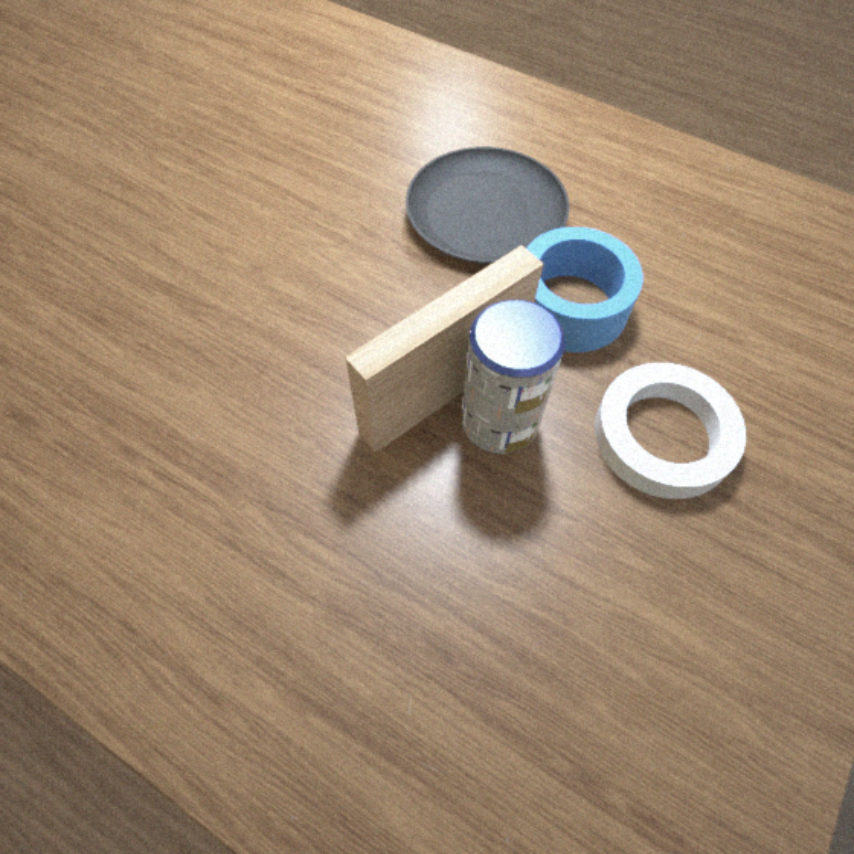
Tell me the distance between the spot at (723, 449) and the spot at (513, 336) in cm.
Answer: Approximately 20 cm.
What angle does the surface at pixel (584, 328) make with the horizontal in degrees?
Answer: Approximately 90 deg.
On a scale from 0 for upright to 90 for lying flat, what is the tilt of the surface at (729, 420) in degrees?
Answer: Approximately 90 deg.
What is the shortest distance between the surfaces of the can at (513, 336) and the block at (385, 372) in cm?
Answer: Approximately 1 cm.
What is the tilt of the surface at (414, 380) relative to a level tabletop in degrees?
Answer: Approximately 90 deg.
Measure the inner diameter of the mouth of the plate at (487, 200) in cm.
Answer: Approximately 16 cm.
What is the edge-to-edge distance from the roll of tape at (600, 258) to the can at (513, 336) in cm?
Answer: Approximately 6 cm.
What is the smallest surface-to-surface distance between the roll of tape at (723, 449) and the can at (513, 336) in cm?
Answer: Approximately 5 cm.
